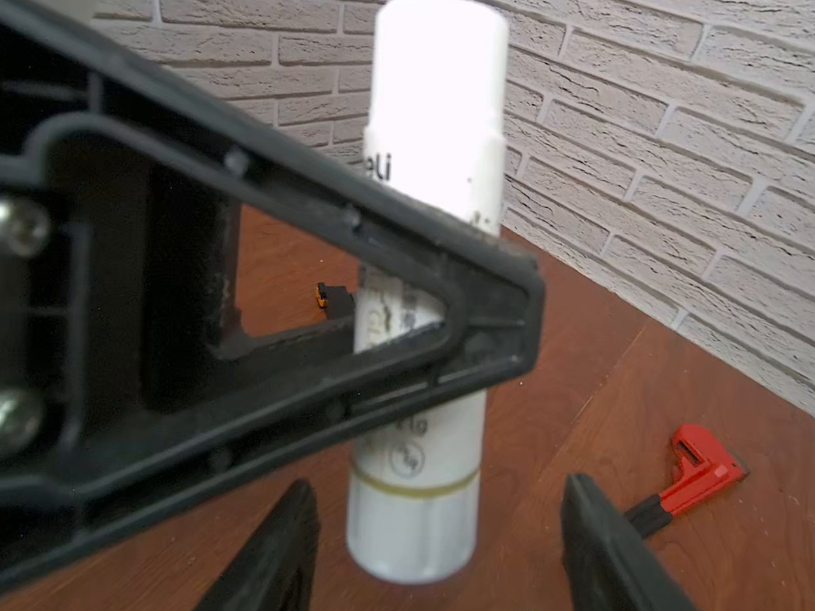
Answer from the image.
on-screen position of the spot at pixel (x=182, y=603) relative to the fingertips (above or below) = Below.
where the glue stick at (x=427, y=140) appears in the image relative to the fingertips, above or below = Above.
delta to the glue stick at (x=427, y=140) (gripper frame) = Left by 0 centimeters, up by 7 centimeters, forward by 1 centimeter.
